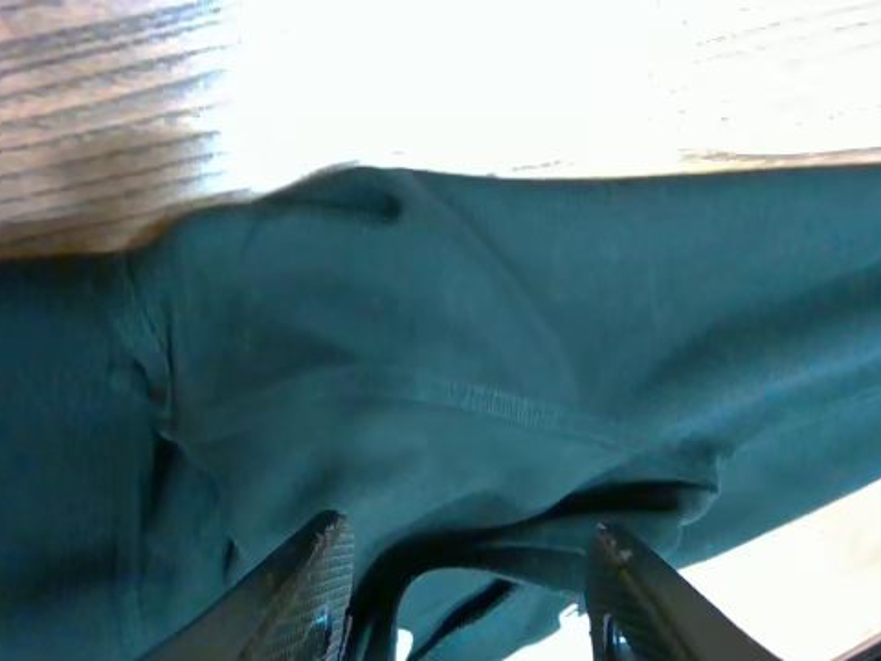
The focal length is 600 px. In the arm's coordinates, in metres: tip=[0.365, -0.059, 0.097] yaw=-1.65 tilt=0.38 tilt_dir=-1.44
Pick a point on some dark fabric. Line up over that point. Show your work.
Dark fabric: at (434, 314)
Going straight down, the gripper lands at: (350, 324)
Offset right in the image: about 0.027 m
Offset up in the image: about 0.000 m
Image right, in the arm's axes = (cos(yaw), sin(yaw)) = (cos(-1.65), sin(-1.65)) = (-0.079, -0.997)
Image up, in the arm's axes = (-sin(yaw), cos(yaw)) = (0.997, -0.079)
Move = offset right * image right + offset up * image up = 0.027 * (-0.079, -0.997) + 0.000 * (0.997, -0.079) = (-0.002, -0.027) m
Target = tip + move = (0.365, -0.059) + (-0.002, -0.027) = (0.363, -0.086) m
Distance to move = sqrt((-0.002)^2 + (-0.027)^2) = 0.027 m
Lined up before the move (within 0.02 m)? 0.027 >= 0.02, so no
